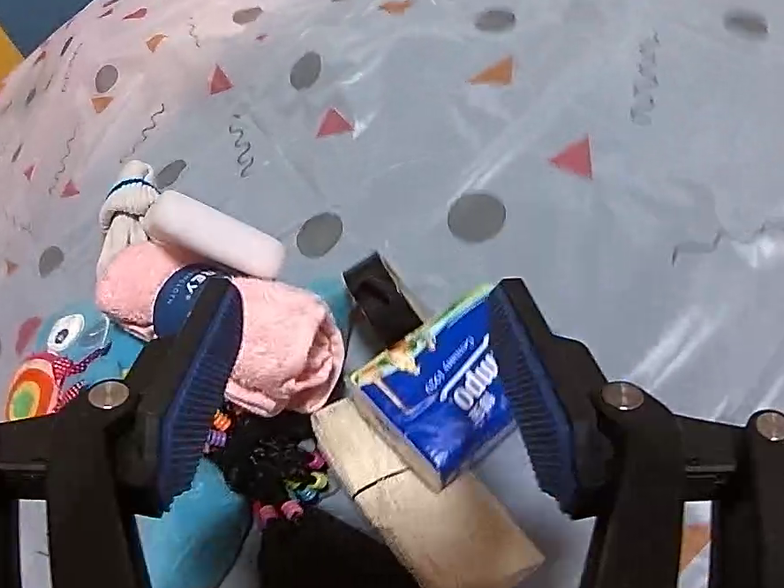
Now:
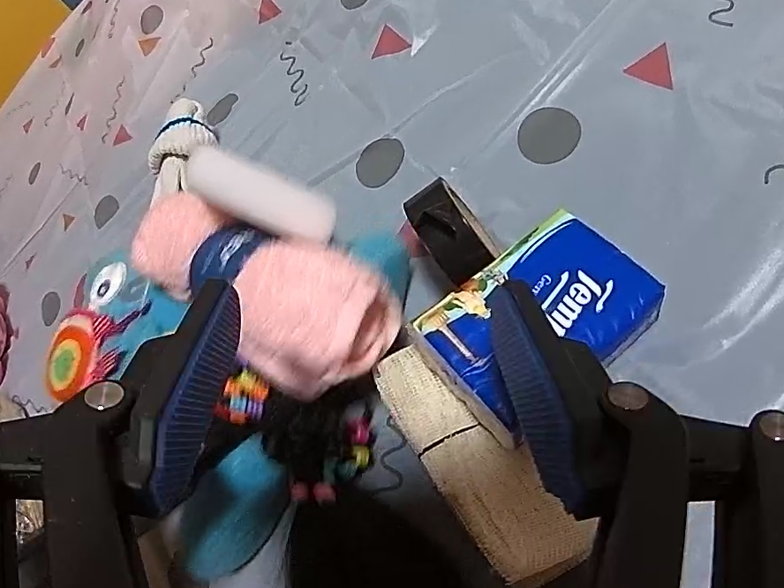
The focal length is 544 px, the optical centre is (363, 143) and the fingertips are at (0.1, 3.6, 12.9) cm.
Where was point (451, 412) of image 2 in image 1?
[383, 458]
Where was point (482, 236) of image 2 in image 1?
[412, 303]
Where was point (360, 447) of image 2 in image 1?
[317, 472]
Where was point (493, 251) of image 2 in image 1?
[422, 317]
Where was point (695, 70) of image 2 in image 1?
[614, 162]
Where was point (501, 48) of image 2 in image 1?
[437, 136]
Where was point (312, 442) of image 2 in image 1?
[274, 468]
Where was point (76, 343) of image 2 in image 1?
[36, 384]
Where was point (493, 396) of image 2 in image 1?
[424, 439]
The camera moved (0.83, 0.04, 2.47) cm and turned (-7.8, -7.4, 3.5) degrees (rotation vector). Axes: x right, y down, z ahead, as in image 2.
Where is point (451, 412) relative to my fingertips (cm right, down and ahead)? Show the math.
Same point in image 1: (383, 458)
Lens distortion: too large to triangulate
Depth by eye: about 17.1 cm
Right of the camera: about 3.0 cm
Down from the camera: about 9.4 cm
From the fingertips = (right, down, depth) - fingertips = (3.0, 9.4, 17.1) - (0.1, 3.6, 12.9) = (2.9, 5.8, 4.2) cm
Between the fingers? no
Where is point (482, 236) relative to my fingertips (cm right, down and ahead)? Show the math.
Same point in image 1: (412, 303)
Lens distortion: too large to triangulate
Depth by eye: about 19.2 cm
Right of the camera: about 4.3 cm
Down from the camera: about 3.4 cm
From the fingertips = (right, down, depth) - fingertips = (4.3, 3.4, 19.2) - (0.1, 3.6, 12.9) = (4.2, -0.2, 6.3) cm
Between the fingers? no
